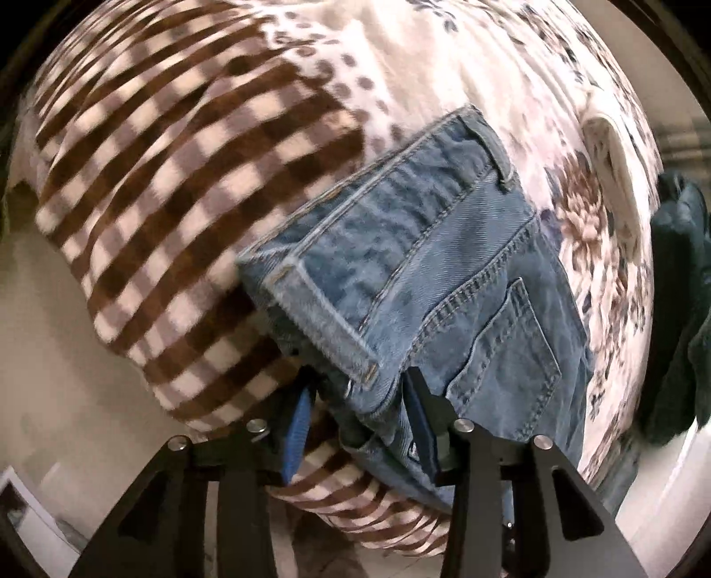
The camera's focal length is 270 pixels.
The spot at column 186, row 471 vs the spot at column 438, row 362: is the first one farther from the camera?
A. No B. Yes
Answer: A
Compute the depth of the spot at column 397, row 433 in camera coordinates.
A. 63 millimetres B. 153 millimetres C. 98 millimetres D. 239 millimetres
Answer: C
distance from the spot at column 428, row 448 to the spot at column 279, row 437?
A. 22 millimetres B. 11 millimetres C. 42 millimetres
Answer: C
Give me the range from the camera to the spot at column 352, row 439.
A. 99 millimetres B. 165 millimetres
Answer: A
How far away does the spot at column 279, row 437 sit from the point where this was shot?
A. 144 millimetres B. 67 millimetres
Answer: B
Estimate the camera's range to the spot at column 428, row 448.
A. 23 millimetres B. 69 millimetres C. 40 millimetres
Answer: B
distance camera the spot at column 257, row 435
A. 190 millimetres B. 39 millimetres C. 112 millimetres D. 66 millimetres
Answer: D
